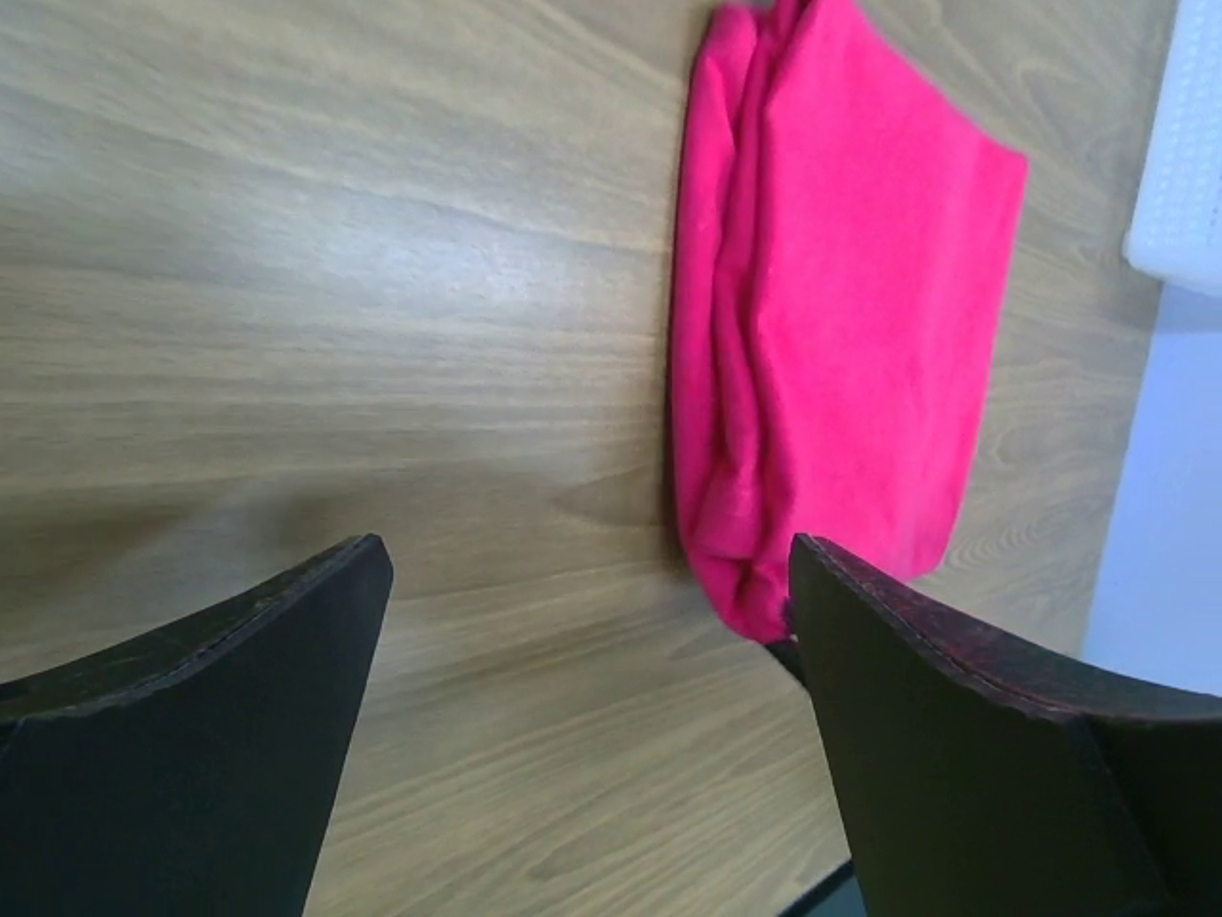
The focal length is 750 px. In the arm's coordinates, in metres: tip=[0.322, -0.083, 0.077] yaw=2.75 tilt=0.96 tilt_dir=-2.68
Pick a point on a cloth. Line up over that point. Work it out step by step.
Cloth: at (846, 234)
Going straight down, the gripper lands at: (417, 489)
Error right in the picture ~ 0.159 m
Error up in the picture ~ 0.072 m
Picture right, in the arm's axes = (cos(yaw), sin(yaw)) = (cos(2.75), sin(2.75)) = (-0.924, 0.382)
Picture up, in the arm's axes = (-sin(yaw), cos(yaw)) = (-0.382, -0.924)
Move = error right * picture right + error up * picture up = 0.159 * (-0.924, 0.382) + 0.072 * (-0.382, -0.924) = (-0.174, -0.006) m
New position = tip + move = (0.322, -0.083) + (-0.174, -0.006) = (0.148, -0.089) m
Length of the move = sqrt((-0.174)**2 + (-0.006)**2) = 0.174 m
Already lined up (within 0.02 m)? 0.174 >= 0.02, so no
